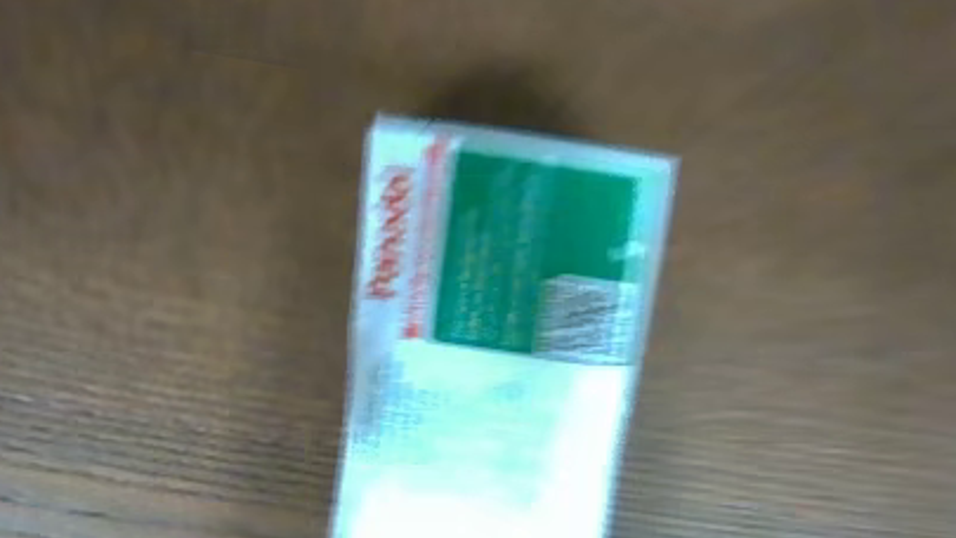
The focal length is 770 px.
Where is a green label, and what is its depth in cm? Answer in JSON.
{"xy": [541, 272], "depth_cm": 13.0}
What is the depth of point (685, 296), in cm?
16.3
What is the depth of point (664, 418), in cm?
16.4
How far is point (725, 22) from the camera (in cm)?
16.1
